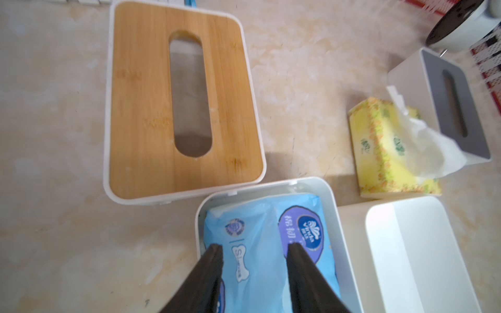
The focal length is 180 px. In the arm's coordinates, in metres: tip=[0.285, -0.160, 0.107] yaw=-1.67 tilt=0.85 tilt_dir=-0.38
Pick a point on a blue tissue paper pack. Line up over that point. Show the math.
Blue tissue paper pack: at (257, 225)
Spot straight below the gripper: (237, 245)
Error right in the picture ~ 0.016 m
Error up in the picture ~ 0.013 m
Picture right, in the arm's axes = (cos(yaw), sin(yaw)) = (cos(-1.67), sin(-1.67)) = (-0.099, -0.995)
Picture up, in the arm's axes = (-sin(yaw), cos(yaw)) = (0.995, -0.099)
Move = error right * picture right + error up * picture up = 0.016 * (-0.099, -0.995) + 0.013 * (0.995, -0.099) = (0.011, -0.017) m
Target = tip + move = (0.285, -0.160) + (0.011, -0.017) = (0.296, -0.177) m
Distance to move = sqrt(0.011**2 + (-0.017)**2) = 0.02025 m
Lined up already (within 0.02 m)? 0.02025 >= 0.02, so no
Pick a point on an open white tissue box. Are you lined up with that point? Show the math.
Open white tissue box: at (270, 186)
Spot straight below the gripper: (237, 245)
Error right in the picture ~ 0.029 m
Error up in the picture ~ 0.042 m
Picture right, in the arm's axes = (cos(yaw), sin(yaw)) = (cos(-1.67), sin(-1.67)) = (-0.099, -0.995)
Picture up, in the arm's axes = (-sin(yaw), cos(yaw)) = (0.995, -0.099)
Move = error right * picture right + error up * picture up = 0.029 * (-0.099, -0.995) + 0.042 * (0.995, -0.099) = (0.039, -0.033) m
Target = tip + move = (0.285, -0.160) + (0.039, -0.033) = (0.324, -0.193) m
Distance to move = sqrt(0.039**2 + (-0.033)**2) = 0.051 m
Lined up (within 0.02 m)? 0.051 >= 0.02, so no
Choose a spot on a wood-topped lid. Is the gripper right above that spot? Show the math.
Wood-topped lid: at (152, 108)
Spot straight below the gripper: (237, 245)
Error right in the picture ~ -0.072 m
Error up in the picture ~ 0.096 m
Picture right, in the arm's axes = (cos(yaw), sin(yaw)) = (cos(-1.67), sin(-1.67)) = (-0.099, -0.995)
Picture up, in the arm's axes = (-sin(yaw), cos(yaw)) = (0.995, -0.099)
Move = error right * picture right + error up * picture up = -0.072 * (-0.099, -0.995) + 0.096 * (0.995, -0.099) = (0.103, 0.062) m
Target = tip + move = (0.285, -0.160) + (0.103, 0.062) = (0.388, -0.098) m
Distance to move = sqrt(0.103**2 + 0.062**2) = 0.120 m
Lined up (within 0.02 m)? 0.120 >= 0.02, so no
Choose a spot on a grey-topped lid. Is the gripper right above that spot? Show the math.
Grey-topped lid: at (456, 108)
Spot straight below the gripper: (237, 245)
Error right in the picture ~ 0.358 m
Error up in the picture ~ 0.176 m
Picture right, in the arm's axes = (cos(yaw), sin(yaw)) = (cos(-1.67), sin(-1.67)) = (-0.099, -0.995)
Picture up, in the arm's axes = (-sin(yaw), cos(yaw)) = (0.995, -0.099)
Move = error right * picture right + error up * picture up = 0.358 * (-0.099, -0.995) + 0.176 * (0.995, -0.099) = (0.140, -0.374) m
Target = tip + move = (0.285, -0.160) + (0.140, -0.374) = (0.425, -0.534) m
Distance to move = sqrt(0.140**2 + (-0.374)**2) = 0.399 m
Lined up (within 0.02 m)? 0.399 >= 0.02, so no
